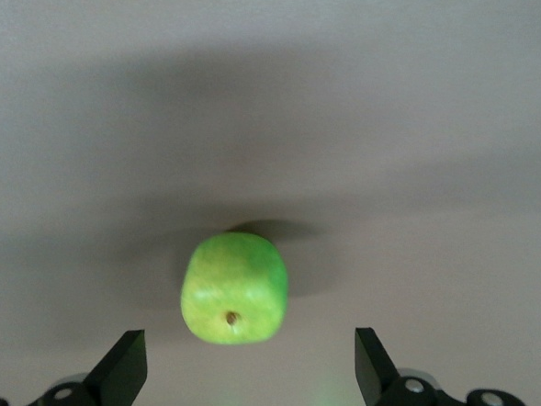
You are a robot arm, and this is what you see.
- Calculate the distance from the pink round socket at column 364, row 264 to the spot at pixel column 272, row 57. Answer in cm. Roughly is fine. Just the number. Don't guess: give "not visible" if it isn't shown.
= not visible
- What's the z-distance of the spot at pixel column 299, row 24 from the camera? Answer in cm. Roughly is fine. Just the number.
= 21
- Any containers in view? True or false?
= False
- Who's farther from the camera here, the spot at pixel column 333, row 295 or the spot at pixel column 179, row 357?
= spot at pixel column 179, row 357
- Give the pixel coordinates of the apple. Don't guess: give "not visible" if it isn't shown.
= column 233, row 287
